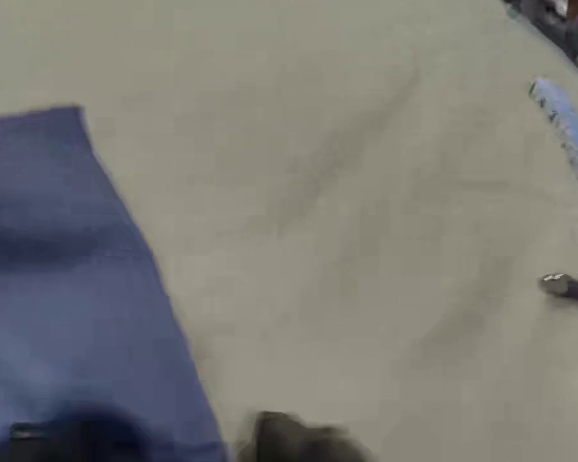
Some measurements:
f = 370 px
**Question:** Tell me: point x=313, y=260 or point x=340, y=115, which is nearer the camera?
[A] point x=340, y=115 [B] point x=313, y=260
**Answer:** B

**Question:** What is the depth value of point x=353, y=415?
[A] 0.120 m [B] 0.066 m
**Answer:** A

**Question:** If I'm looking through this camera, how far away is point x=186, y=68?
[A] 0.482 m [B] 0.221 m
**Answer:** B

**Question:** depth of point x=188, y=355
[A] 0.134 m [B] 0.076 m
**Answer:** A

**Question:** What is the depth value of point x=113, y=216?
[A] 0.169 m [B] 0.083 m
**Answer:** A

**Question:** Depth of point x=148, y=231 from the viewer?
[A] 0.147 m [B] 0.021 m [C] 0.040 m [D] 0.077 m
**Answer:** A

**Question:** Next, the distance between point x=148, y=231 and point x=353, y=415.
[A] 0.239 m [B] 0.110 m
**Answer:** B

